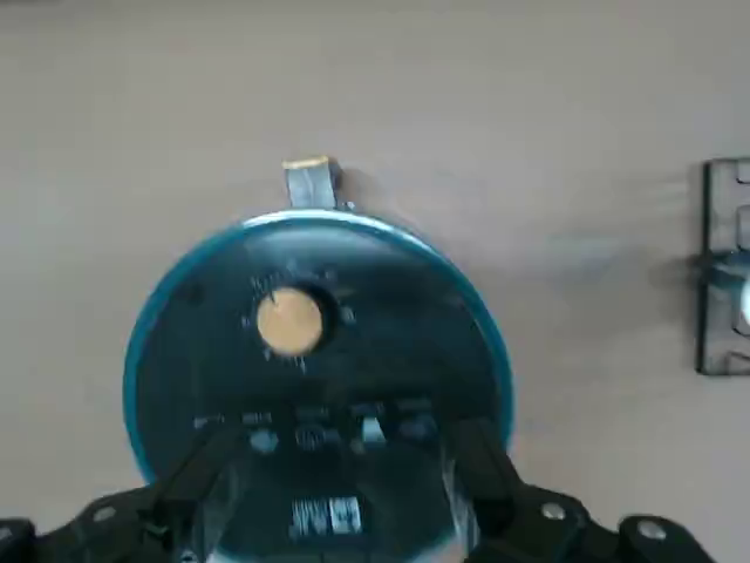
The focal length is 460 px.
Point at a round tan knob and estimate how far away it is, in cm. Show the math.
Location: (290, 317)
Opposite edges: (274, 290), (305, 352)
Apparent size = √((305 - 274)² + (352 - 290)²) = 69 px
True size ≈ 3.2 cm
Distance = focal length × true size / apparent size = 460 × 3.2 / 69 = 21.3 cm
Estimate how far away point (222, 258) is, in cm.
22.7
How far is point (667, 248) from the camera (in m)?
0.474
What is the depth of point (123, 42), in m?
0.468
